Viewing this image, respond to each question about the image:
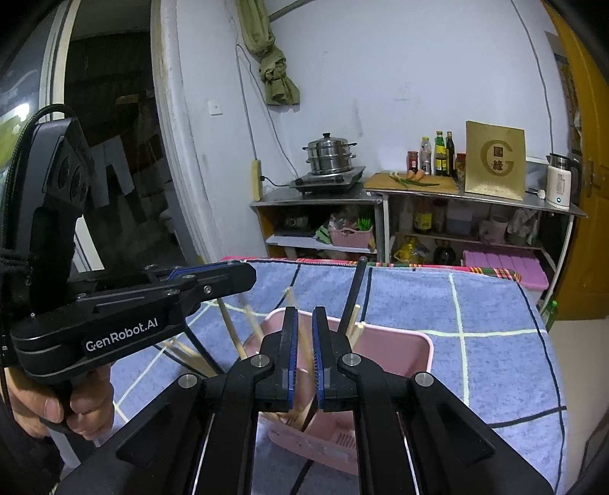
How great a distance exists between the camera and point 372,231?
44.19 inches

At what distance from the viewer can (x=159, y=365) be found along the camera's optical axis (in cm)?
32.9

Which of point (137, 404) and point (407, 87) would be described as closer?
point (137, 404)

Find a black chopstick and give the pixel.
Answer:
(352, 301)

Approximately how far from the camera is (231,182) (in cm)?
117.9

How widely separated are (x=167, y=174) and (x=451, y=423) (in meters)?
3.197

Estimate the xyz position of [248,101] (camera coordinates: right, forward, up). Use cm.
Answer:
(-33.1, 116.6, 92.8)

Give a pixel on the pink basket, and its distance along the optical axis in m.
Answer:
(400, 343), 0.172 m

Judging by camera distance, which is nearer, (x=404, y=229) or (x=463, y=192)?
(x=463, y=192)

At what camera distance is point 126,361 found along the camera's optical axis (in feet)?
1.105

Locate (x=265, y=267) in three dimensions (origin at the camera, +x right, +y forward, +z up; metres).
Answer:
(-0.089, 0.552, -0.029)

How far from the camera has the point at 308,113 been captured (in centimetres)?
137.6

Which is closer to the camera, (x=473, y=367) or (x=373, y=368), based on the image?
(x=373, y=368)

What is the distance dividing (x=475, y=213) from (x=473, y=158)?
1.622ft

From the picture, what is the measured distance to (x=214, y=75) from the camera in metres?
0.915

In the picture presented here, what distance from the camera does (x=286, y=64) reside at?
122.9 cm

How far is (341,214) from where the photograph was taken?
3.950 ft

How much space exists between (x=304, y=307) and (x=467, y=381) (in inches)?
12.00

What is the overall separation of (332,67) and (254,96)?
54.2cm
